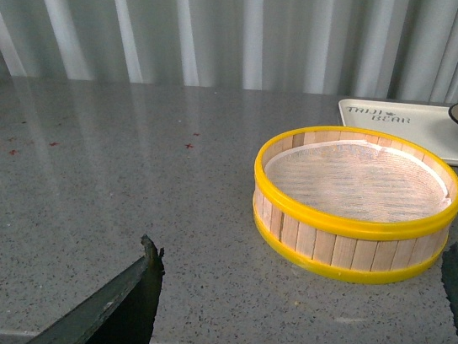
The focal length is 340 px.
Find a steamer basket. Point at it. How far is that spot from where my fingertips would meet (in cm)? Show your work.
Where the fingertips would meet: pixel (298, 263), depth ~ 10.2 cm
Steamer basket: pixel (347, 249), depth ~ 28.5 cm
Forward = object depth - fingertip depth = 28.5 - 10.2 = 18.3 cm
Right of the fingertips ~ 5.8 cm
Down from the fingertips ~ 2.7 cm
Straight-line distance = sqrt(forward**2 + right**2 + down**2) = sqrt(18.3**2 + 5.8**2 + 2.7**2) = 19.4 cm
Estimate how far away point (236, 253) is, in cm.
32.8
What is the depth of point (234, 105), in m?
0.708
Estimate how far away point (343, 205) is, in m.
0.360
